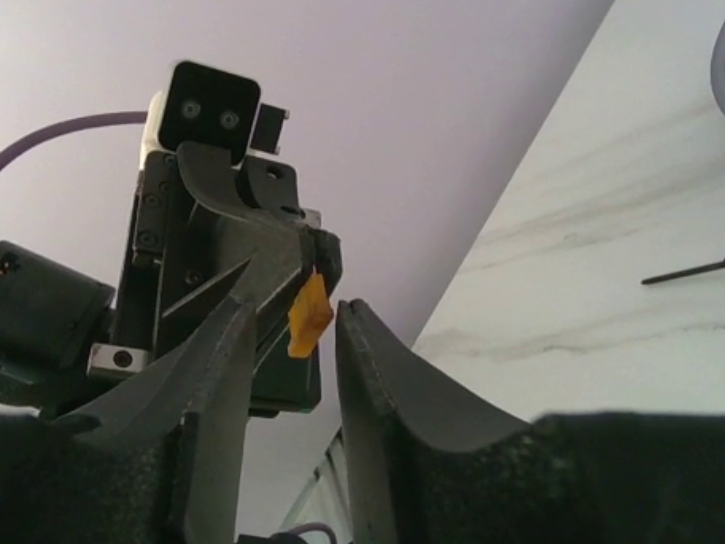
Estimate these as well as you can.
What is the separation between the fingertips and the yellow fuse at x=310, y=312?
About 0.9 centimeters.
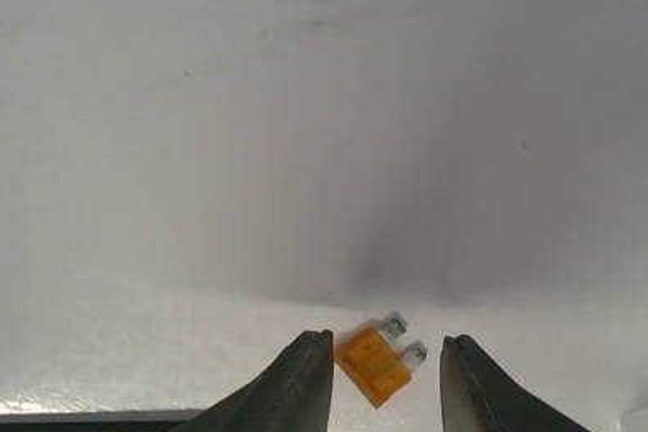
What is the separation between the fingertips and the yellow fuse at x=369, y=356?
About 1.6 centimeters.
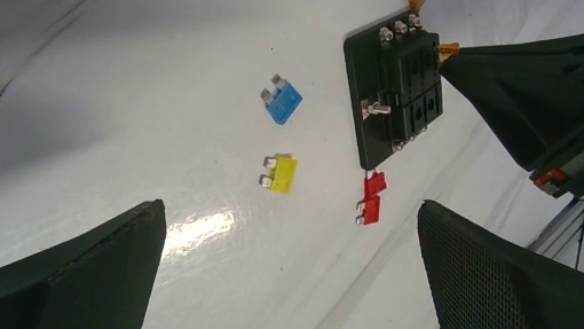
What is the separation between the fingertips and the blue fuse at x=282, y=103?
About 8.8 centimeters.
